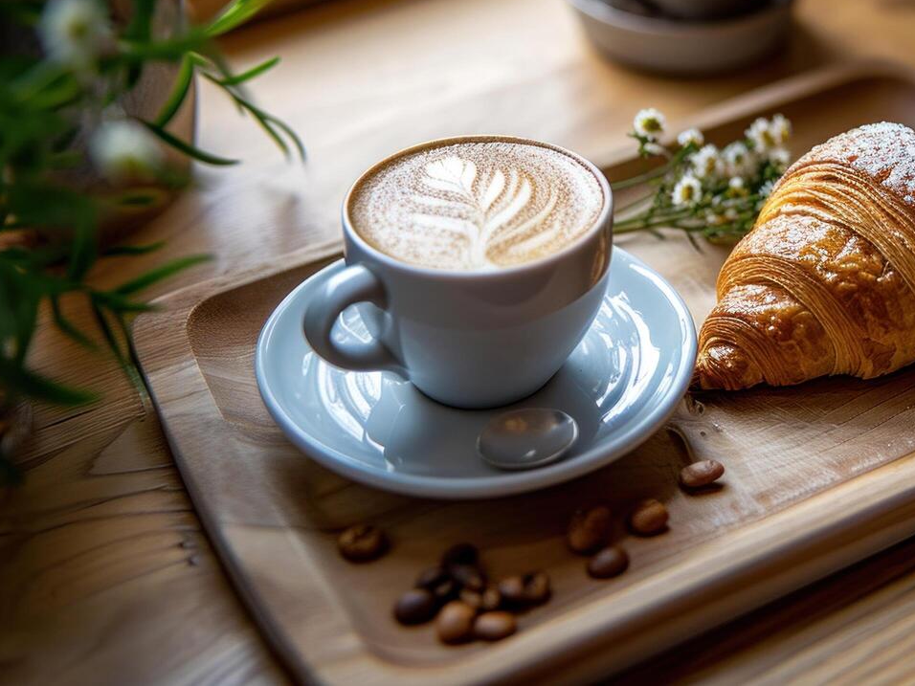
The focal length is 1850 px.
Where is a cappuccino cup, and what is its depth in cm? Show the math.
Location: (469, 268)
Edges: (317, 351), (609, 188)
Span in pixels = sqrt((609 - 317)^2 + (351 - 188)^2) = 334 px
True span: about 11.1 cm
Distance from the camera = focal length * true span / span in pixels = 1850 * 11.1 / 334 = 61.5 cm
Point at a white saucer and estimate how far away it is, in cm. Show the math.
Location: (447, 437)
Edges: (276, 420), (688, 368)
Span in pixels = sqrt((688 - 276)^2 + (420 - 368)^2) = 415 px
True span: about 14.3 cm
Distance from the camera = focal length * true span / span in pixels = 1850 * 14.3 / 415 = 63.7 cm
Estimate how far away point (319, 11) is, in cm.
94.9
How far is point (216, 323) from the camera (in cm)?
68.4
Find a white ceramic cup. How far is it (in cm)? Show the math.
Location: (466, 311)
Edges: (302, 331), (603, 291)
Span in pixels = sqrt((603 - 302)^2 + (331 - 291)^2) = 304 px
True span: about 9.9 cm
Distance from the camera = focal length * true span / span in pixels = 1850 * 9.9 / 304 = 60.2 cm
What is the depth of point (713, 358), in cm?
65.5
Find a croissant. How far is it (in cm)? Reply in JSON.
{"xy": [893, 265], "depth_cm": 65.9}
